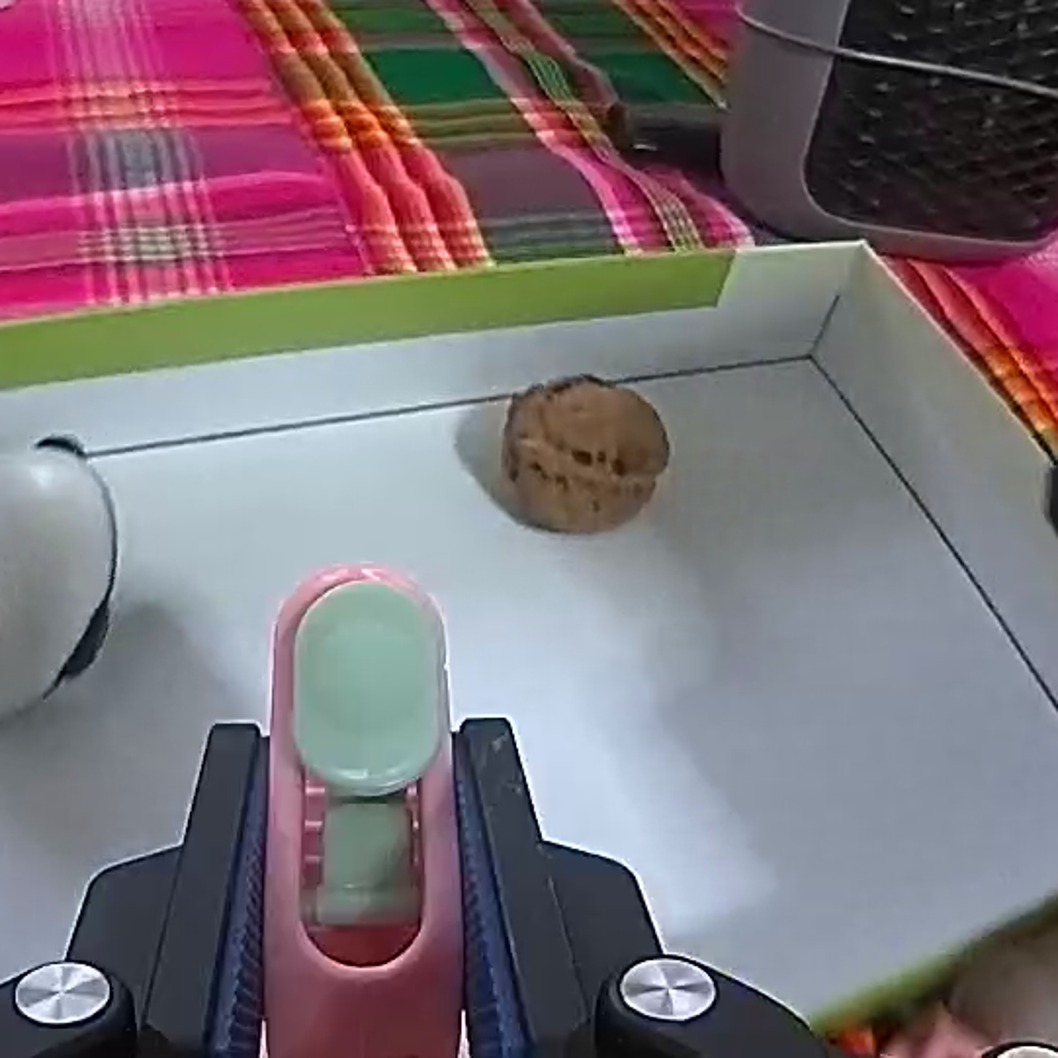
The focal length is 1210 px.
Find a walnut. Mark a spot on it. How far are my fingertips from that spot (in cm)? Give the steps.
Where the fingertips would meet: pixel (352, 764), depth ≈ 13.1 cm
Walnut: pixel (581, 452), depth ≈ 21.3 cm
Forward = object depth − fingertip depth = 21.3 − 13.1 = 8.2 cm
Right of the fingertips ≈ 4.1 cm
Down from the fingertips ≈ -3.4 cm
Total distance = √(forward² + right² + down²) = √(8.2² + 4.1² + (-3.4)²) = 9.8 cm
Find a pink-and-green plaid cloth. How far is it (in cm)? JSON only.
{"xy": [0, 180], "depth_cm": 28.9}
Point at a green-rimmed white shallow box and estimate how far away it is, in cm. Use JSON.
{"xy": [943, 687], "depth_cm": 21.1}
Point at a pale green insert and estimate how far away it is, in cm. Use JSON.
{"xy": [356, 785], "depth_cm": 10.5}
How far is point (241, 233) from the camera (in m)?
0.28
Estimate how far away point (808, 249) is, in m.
0.25
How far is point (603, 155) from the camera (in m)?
0.33
